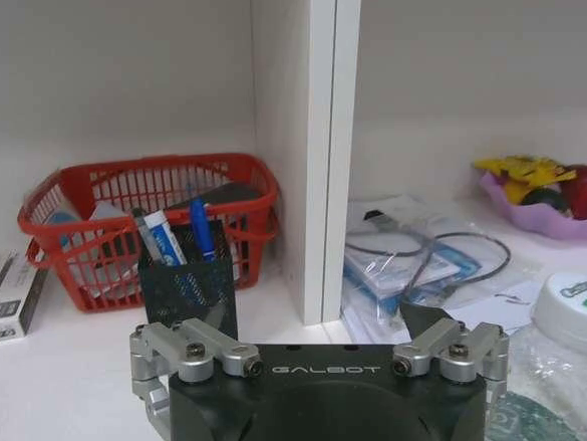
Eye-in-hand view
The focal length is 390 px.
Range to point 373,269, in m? 0.407 meters.
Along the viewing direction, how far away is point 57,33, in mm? 431 millimeters.
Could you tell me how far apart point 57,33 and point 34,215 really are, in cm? About 20.7 centimeters, straight-line.
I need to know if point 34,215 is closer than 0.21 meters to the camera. No
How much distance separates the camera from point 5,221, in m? Maybe 0.499 meters.
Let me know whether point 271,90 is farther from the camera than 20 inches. No
